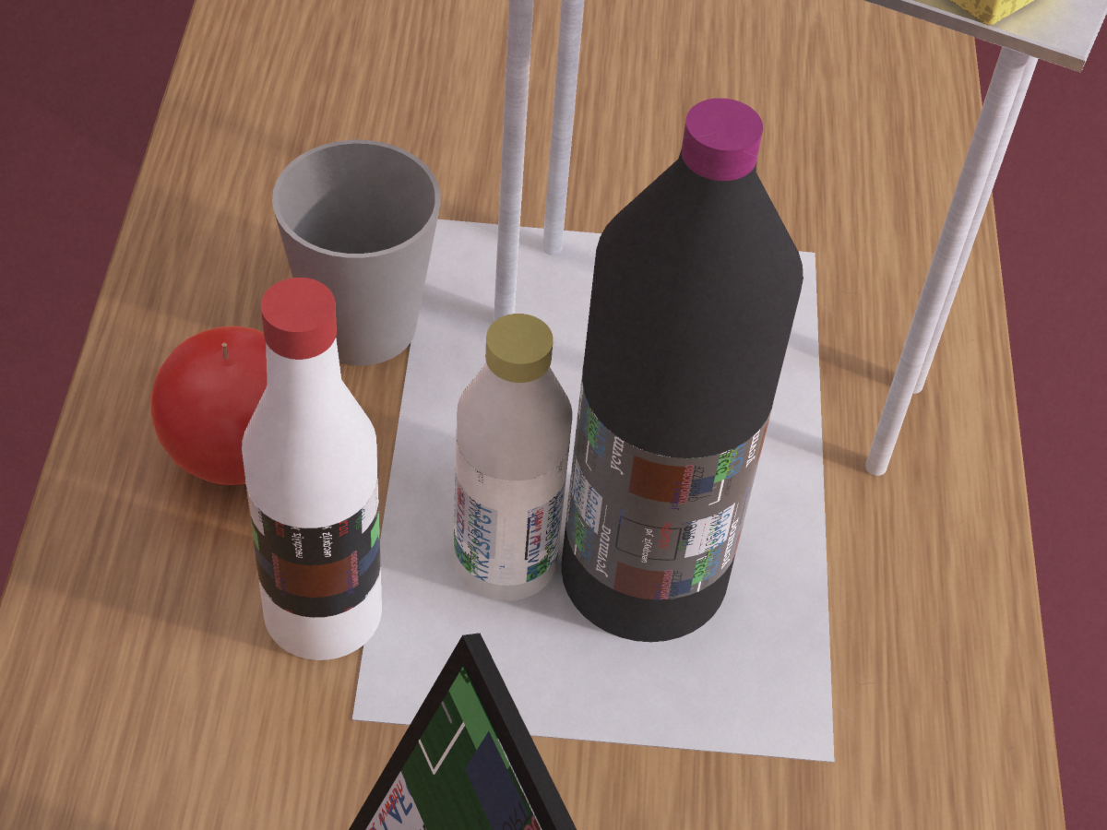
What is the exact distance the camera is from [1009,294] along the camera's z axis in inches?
78.24

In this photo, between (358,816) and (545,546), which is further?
(545,546)

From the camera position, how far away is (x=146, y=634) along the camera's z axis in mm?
881

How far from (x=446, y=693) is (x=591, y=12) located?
65.5 centimetres

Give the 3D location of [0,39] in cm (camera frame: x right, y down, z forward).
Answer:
(-67.9, -46.2, 215.7)

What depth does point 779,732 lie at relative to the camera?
34.10 inches

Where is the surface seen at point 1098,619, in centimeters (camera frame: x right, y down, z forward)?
(53.3, 20.0, 172.0)

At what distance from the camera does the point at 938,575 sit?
932 millimetres

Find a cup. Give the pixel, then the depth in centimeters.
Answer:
[362,219], 99.8 centimeters

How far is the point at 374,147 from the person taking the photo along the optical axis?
37.94 inches

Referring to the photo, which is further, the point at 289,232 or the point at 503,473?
the point at 289,232

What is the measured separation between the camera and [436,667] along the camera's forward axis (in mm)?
878

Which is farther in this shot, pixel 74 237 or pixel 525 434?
pixel 74 237

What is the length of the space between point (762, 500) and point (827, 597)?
2.68 inches

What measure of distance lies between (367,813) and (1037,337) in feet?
4.529

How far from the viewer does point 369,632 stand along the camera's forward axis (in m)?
0.881

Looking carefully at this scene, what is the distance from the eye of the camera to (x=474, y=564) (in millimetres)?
887

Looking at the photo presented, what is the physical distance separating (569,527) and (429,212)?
0.201 metres
